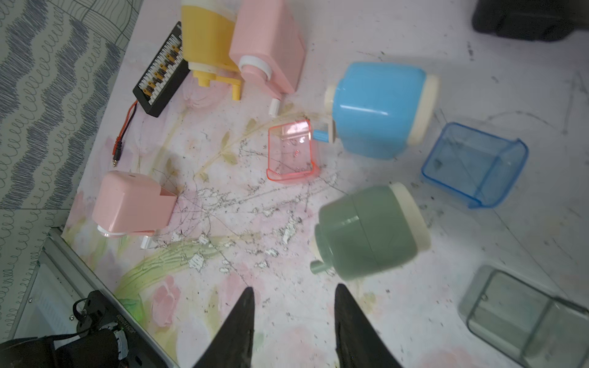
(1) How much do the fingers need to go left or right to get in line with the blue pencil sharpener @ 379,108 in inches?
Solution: Right by 2.4 inches
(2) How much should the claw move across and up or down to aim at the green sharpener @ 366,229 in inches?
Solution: Right by 1.9 inches and up by 0.0 inches
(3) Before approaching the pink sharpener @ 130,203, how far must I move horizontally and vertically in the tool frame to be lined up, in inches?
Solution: Left by 8.0 inches and down by 2.0 inches
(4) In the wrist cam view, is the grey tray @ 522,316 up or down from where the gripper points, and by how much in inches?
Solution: Down by 3.0 inches
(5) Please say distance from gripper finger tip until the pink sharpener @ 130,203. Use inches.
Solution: Roughly 10.2 inches
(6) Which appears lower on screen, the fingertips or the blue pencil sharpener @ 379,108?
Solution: The fingertips
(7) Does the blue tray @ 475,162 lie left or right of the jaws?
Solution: Right
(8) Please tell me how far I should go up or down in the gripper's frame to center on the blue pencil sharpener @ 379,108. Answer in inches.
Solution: Up by 2.6 inches
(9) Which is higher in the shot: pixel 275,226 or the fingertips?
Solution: Pixel 275,226
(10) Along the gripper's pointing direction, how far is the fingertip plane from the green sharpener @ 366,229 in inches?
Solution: Roughly 1.8 inches
